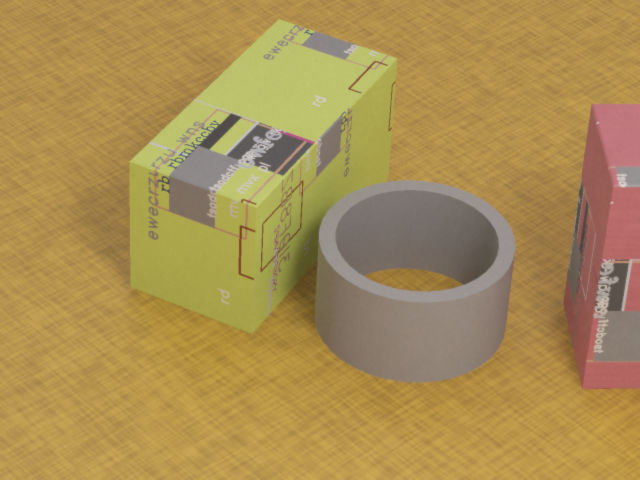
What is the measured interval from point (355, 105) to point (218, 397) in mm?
161

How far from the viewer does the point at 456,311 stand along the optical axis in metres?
1.03

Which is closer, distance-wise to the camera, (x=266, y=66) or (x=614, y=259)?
(x=614, y=259)

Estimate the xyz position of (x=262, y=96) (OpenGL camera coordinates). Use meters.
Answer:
(-0.028, 0.069, -1.099)

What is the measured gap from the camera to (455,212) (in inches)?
43.05

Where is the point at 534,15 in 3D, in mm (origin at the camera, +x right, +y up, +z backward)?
(122, 128, -1308)

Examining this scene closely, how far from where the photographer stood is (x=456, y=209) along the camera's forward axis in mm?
1092

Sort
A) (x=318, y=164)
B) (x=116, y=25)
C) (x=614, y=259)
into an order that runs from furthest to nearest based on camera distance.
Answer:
(x=116, y=25) > (x=318, y=164) > (x=614, y=259)

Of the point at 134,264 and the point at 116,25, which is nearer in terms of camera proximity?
the point at 134,264

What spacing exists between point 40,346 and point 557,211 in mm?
276

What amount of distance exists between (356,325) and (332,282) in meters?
0.02

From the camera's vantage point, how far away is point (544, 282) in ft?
3.67

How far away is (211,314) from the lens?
3.555 ft

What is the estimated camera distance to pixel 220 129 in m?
1.08

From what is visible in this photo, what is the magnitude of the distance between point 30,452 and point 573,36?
443mm

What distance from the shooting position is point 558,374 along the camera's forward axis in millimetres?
1065

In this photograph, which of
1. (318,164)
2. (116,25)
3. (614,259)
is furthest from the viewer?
(116,25)

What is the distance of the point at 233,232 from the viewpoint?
1047 millimetres

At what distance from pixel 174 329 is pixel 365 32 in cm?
27.7

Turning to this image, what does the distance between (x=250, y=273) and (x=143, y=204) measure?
6.0 centimetres

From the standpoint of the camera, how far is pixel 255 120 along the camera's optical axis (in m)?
1.08

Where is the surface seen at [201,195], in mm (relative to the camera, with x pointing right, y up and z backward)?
(-54, 20, -1044)
